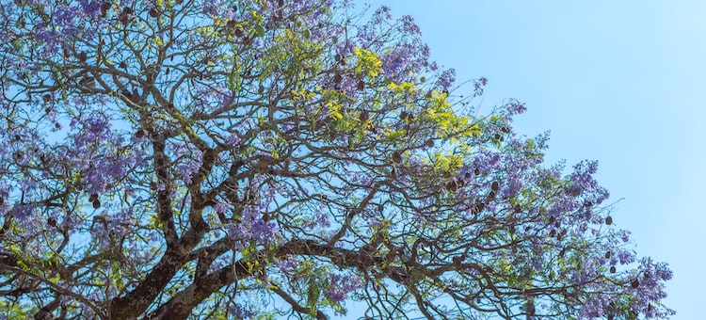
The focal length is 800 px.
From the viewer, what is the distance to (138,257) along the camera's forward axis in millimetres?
9305

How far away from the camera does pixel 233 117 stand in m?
7.77

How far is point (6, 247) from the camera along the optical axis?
8.34m

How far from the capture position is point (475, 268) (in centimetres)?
727

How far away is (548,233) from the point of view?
7.76 meters

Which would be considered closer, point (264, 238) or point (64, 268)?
point (264, 238)

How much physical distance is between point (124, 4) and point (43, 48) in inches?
35.3

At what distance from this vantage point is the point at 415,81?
844cm

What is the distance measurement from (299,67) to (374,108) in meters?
0.81

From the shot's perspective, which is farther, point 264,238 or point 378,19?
point 378,19

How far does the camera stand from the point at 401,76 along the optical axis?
8.41 meters

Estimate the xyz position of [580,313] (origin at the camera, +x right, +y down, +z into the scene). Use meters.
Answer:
(2.10, 1.42, 7.42)

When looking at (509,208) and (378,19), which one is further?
(378,19)

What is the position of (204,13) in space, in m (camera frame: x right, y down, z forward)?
(-1.49, -1.47, 8.07)

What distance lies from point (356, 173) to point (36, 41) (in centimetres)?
342

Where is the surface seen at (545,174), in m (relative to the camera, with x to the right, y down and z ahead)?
(1.91, 0.15, 7.99)

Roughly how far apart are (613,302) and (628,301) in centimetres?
13

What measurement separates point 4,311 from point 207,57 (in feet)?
14.1

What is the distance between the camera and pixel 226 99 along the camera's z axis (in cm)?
816

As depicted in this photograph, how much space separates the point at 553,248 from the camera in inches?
304

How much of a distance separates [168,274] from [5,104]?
2438 millimetres
